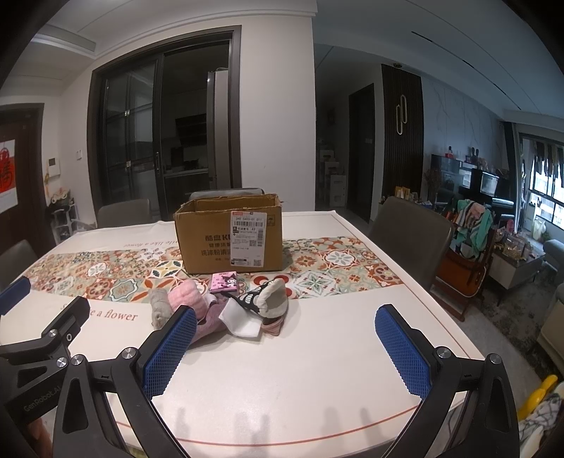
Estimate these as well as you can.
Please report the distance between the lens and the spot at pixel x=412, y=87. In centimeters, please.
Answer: 196.6
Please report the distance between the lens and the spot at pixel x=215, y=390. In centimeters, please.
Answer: 22.0
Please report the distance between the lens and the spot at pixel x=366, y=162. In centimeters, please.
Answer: 290.8
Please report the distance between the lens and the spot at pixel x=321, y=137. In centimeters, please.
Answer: 376.3
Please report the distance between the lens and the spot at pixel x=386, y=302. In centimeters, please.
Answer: 37.5
